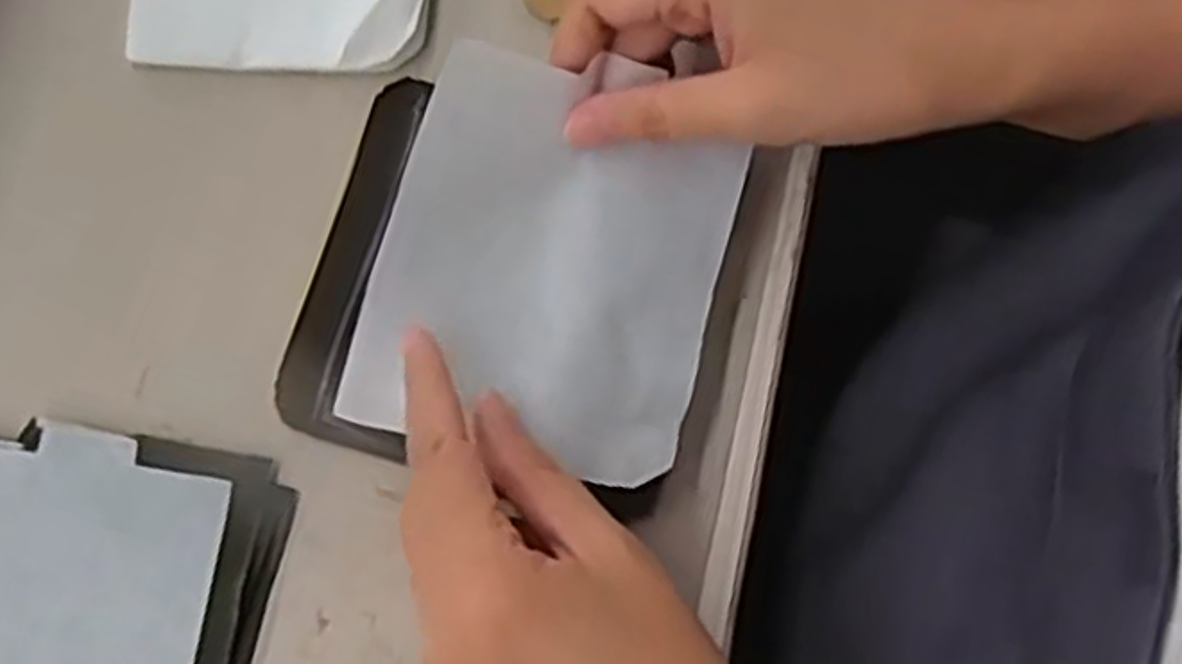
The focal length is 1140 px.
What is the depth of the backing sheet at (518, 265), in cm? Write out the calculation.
Endpoints: (487, 43), (384, 431)
Actual size: about 12.6 cm
Apparent size = sqrt((487 - 384)^2 + (431 - 43)^2) = 401 px
Distance = focal length * actual size / apparent size = 1140 * 12.6 / 401 = 35.8 cm
